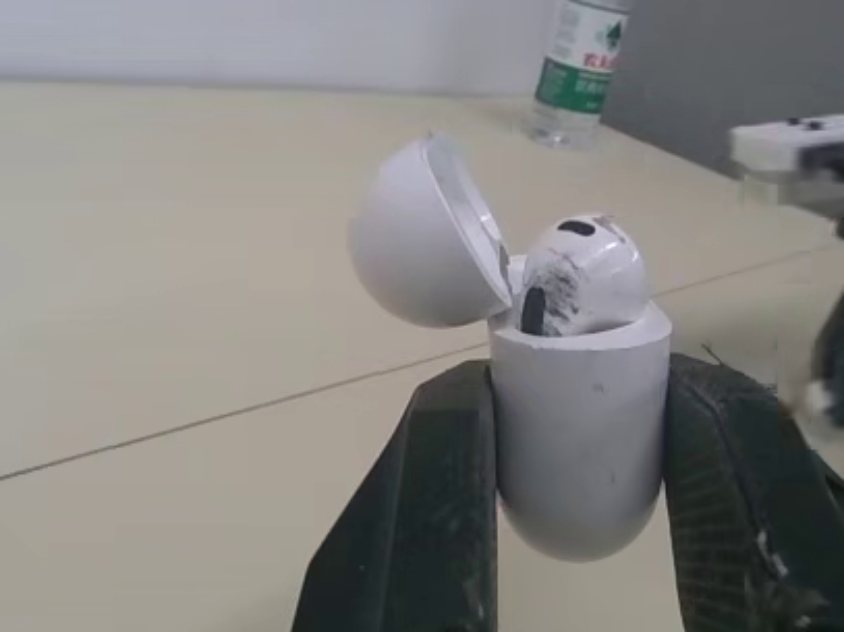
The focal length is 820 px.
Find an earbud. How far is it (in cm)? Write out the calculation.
Position in the image: (583, 284)
Endpoints: (523, 276), (645, 276)
Apparent span = 645 − 523 = 122 px
Real span ≈ 1.3 cm
Depth = focal length × real span ÷ apparent span = 820 × 1.3 ÷ 122 = 8.7 cm
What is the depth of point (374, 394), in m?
0.30
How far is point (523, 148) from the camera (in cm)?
70.4
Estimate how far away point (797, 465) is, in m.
0.07
